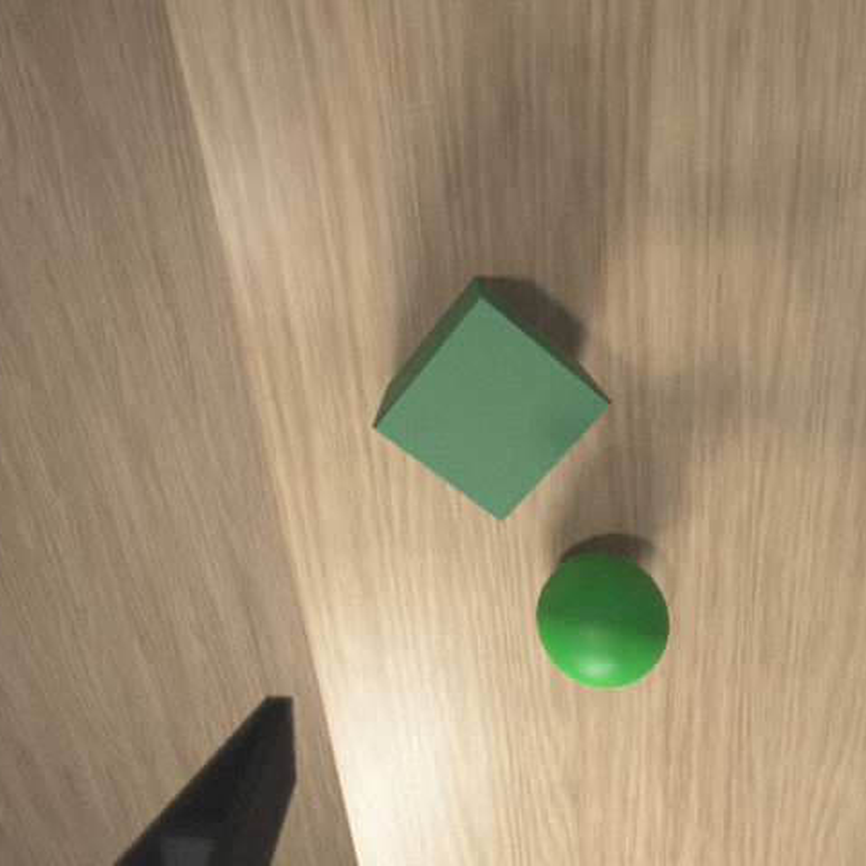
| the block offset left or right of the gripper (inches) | left: 0.8 |
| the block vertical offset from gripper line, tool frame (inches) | up: 0.5 |
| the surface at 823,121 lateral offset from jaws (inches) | right: 4.4 |
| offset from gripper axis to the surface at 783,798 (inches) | right: 6.2, down: 9.7 |
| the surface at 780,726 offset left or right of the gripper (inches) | right: 5.7 |
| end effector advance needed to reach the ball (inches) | 6.1 |
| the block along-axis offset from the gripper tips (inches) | 5.7 |
